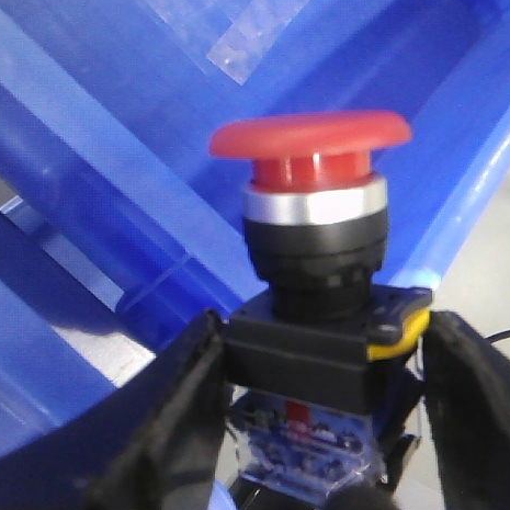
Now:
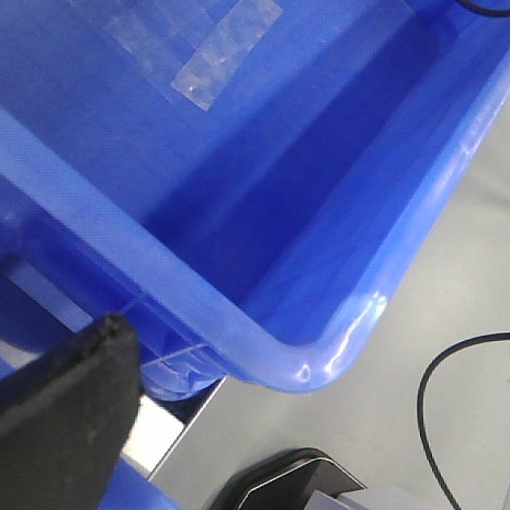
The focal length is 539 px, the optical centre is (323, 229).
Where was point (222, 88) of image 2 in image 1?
[257, 62]
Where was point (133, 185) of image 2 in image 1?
[167, 158]
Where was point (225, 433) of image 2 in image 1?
hidden
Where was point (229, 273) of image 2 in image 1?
hidden
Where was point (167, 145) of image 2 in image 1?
[202, 118]
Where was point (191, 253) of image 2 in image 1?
hidden
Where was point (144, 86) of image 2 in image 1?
[180, 56]
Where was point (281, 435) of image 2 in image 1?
hidden
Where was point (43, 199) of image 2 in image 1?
[86, 150]
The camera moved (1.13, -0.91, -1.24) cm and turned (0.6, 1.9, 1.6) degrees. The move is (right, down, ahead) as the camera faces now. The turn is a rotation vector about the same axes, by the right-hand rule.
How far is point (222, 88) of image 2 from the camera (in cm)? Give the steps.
Same point in image 1: (257, 62)
Lens distortion: small
With the camera's turn undone = (257, 62) rotated by (-0.6, -1.9, -1.6) degrees = (234, 70)
Shift in y = 70 - 88 = -18 px
Pixels from centre = 70 - 229 = -159 px
Depth = (focal length · move down - pixels from centre · move ahead) / shift = (539 · (-0.91) - (-159) · (-1.24)) / (-18) = (-490.49 - 197.16) / (-18) = -687.65 / (-18) = 38.2 cm
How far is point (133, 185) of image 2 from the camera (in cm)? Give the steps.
Same point in image 1: (167, 158)
Lens distortion: small
With the camera's turn undone = (167, 158) rotated by (-0.6, -1.9, -1.6) degrees = (146, 168)
Shift in y = 168 - 185 = -17 px
Pixels from centre = 168 - 229 = -61 px
Depth = (focal length · move down - pixels from centre · move ahead) / shift = (539 · (-0.91) - (-61) · (-1.24)) / (-17) = (-490.49 - 75.64) / (-17) = -566.13 / (-17) = 33.3 cm
